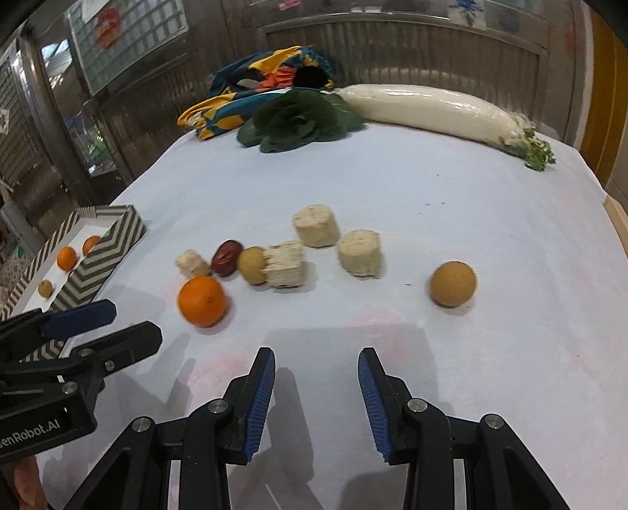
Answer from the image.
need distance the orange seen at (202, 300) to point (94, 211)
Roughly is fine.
305 millimeters
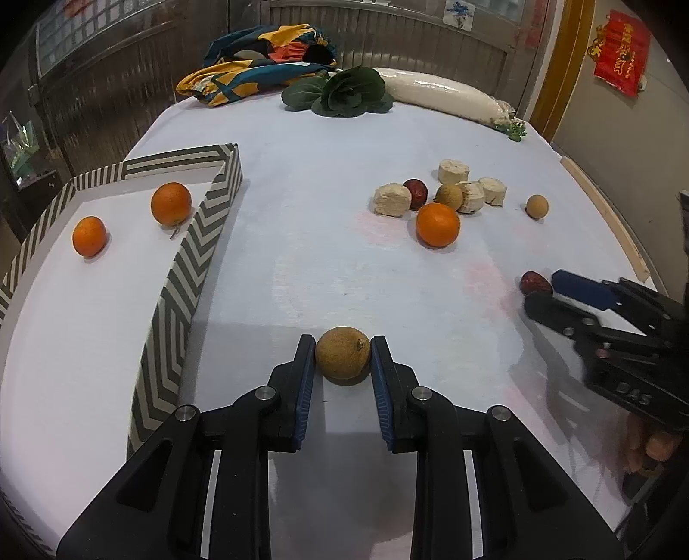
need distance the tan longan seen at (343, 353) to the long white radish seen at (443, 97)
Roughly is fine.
474 millimeters
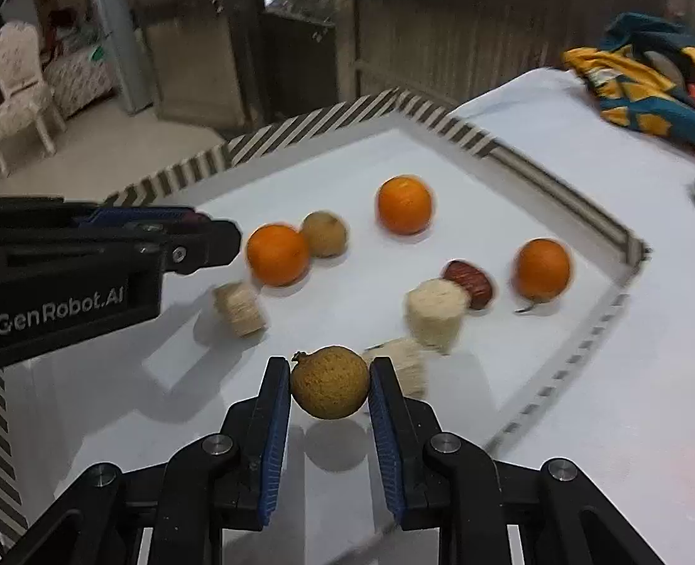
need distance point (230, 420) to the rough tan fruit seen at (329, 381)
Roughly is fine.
31 millimeters
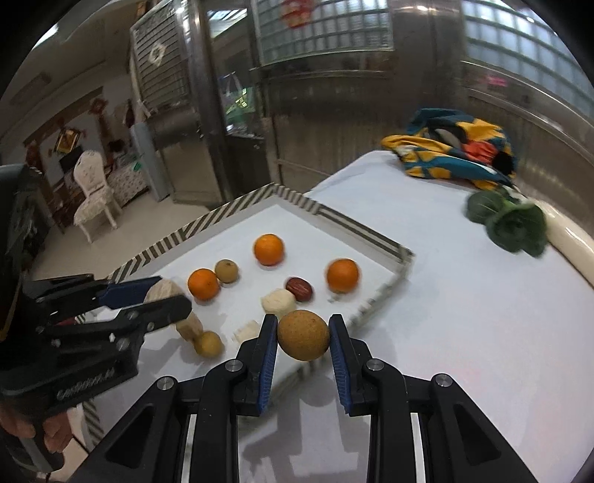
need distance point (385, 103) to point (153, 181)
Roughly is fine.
2634 millimeters
